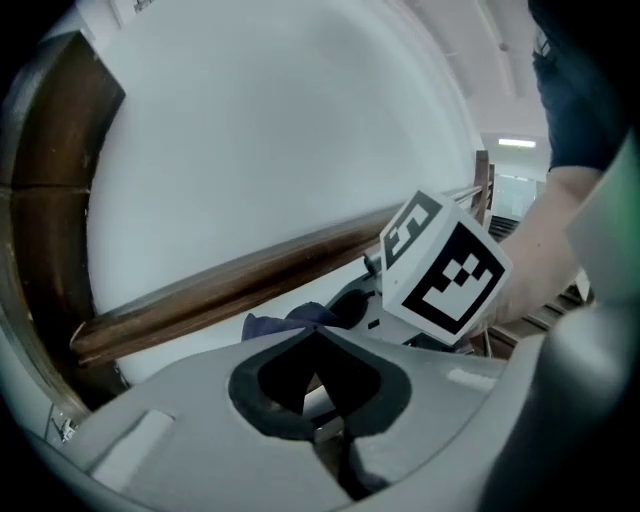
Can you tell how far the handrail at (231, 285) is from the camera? 16.0 cm
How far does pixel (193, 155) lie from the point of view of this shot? 14.8 cm
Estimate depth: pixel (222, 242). 20.2 cm
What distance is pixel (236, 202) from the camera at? 20.0 cm
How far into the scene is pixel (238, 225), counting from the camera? 20.9 cm
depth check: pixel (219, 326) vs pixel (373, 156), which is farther Pixel (373, 156)
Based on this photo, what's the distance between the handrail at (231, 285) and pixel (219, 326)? 14.0 cm
